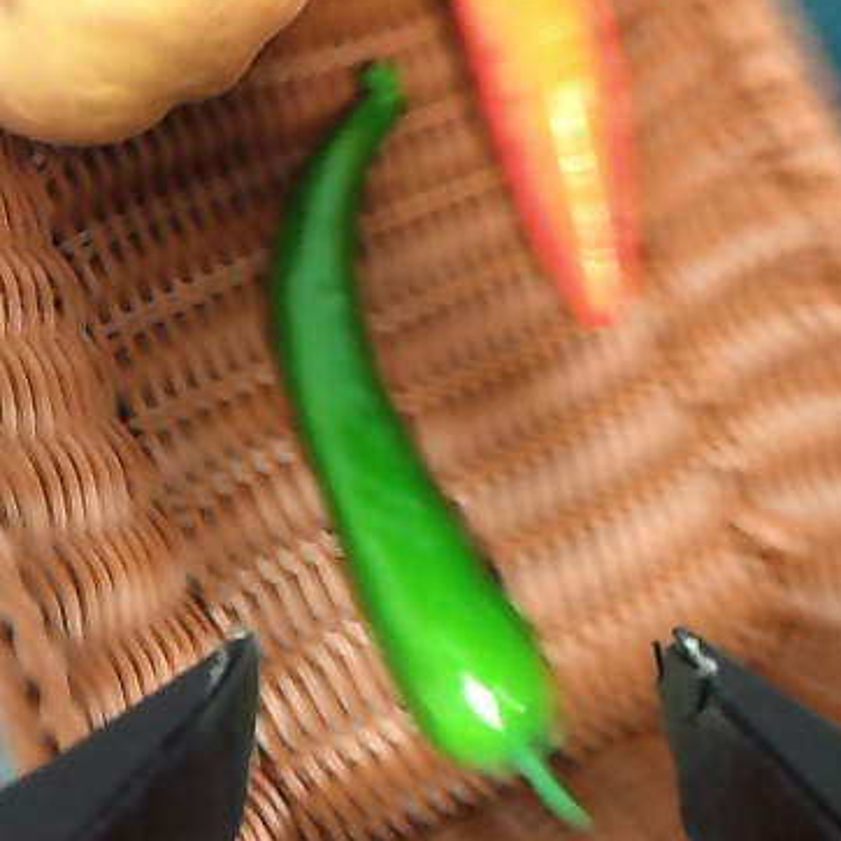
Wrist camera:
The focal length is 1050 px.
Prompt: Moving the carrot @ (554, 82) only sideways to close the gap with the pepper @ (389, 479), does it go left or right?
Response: Left

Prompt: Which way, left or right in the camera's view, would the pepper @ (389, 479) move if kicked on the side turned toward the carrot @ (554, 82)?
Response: Left

